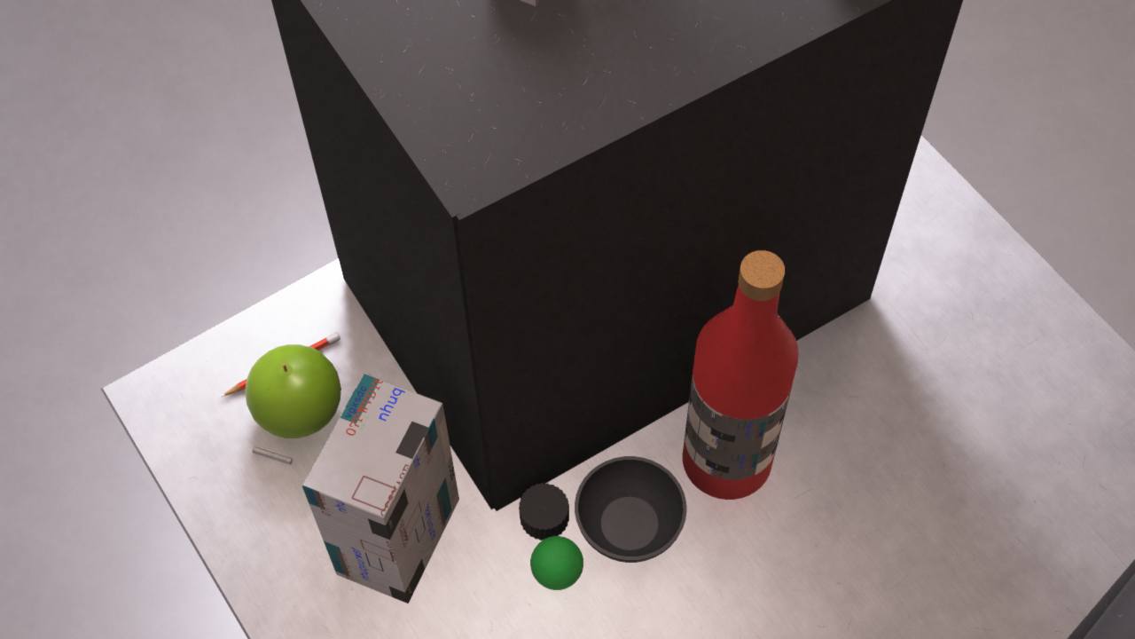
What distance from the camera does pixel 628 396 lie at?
1245 mm

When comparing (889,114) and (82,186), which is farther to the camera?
(82,186)

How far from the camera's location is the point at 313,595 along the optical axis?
124.4cm

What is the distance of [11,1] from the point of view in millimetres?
2467

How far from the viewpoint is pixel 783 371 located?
1.118 metres

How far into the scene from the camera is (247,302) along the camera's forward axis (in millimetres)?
2180

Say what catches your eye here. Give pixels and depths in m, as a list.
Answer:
- cap [544,511]: 1.253 m
- ball [557,563]: 1.211 m

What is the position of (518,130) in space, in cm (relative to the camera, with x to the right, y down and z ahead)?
(-3.0, -11.5, 93.6)

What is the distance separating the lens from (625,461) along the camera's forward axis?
1262 mm

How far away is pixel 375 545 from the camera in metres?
1.145

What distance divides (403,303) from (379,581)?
8.85 inches

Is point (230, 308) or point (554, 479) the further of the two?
point (230, 308)

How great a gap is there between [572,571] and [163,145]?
52.94 inches

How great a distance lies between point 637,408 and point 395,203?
1.104ft

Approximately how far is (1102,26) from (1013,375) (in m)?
1.277

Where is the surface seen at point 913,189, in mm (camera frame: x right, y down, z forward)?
(323, -121, 1437)

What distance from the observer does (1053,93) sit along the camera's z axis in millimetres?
2352

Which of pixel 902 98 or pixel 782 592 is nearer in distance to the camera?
pixel 902 98
